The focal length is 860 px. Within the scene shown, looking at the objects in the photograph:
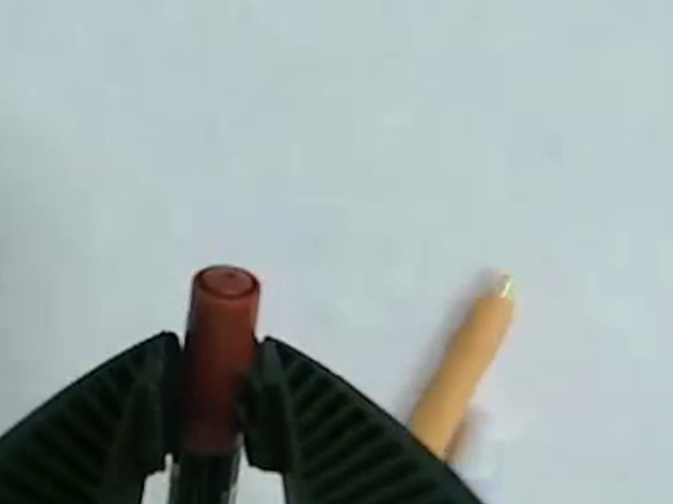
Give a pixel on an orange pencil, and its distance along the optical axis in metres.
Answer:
[462, 366], 0.230 metres

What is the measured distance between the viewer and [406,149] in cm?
22.5

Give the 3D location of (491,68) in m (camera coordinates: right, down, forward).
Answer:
(0.039, -0.046, 0.223)

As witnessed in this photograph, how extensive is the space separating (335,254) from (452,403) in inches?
1.93

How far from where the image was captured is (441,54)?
8.73 inches

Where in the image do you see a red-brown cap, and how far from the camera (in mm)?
(220, 324), 127 mm

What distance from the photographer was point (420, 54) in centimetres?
22.1

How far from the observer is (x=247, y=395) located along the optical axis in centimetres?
13.0

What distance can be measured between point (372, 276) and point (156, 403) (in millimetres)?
116

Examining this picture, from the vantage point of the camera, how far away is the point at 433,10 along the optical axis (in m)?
0.220

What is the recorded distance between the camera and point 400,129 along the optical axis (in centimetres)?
22.4

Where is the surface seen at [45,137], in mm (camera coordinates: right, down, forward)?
(-75, -30, 218)

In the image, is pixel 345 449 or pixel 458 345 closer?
pixel 345 449

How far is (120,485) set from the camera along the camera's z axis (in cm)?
10.7

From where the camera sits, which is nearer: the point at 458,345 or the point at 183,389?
the point at 183,389

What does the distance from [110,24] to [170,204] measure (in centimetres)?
4.8

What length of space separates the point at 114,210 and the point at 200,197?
0.076 ft

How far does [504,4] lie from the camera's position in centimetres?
22.1
